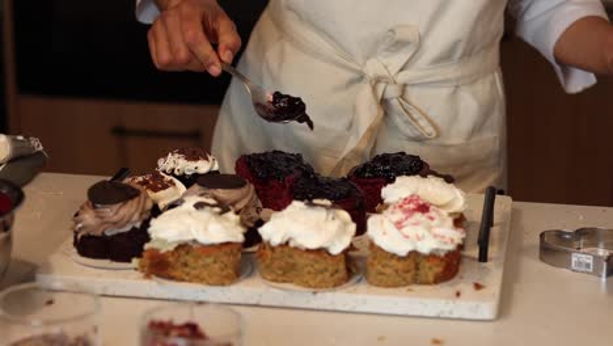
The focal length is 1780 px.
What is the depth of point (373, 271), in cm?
142.1
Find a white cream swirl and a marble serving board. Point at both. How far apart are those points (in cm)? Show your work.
White cream swirl: at (195, 224), depth ≈ 140.5 cm
Marble serving board: at (347, 298), depth ≈ 140.6 cm
Offset in the image plane ≈ 13.3 cm
Depth offset = 140.6 − 140.5 = 0.1 cm
Distance = √(offset in the image plane² + depth offset²) = √(13.3² + 0.1²) = 13.3 cm
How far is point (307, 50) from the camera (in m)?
1.770
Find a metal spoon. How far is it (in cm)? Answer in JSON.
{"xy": [270, 101], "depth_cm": 165.6}
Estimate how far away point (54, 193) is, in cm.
166.2
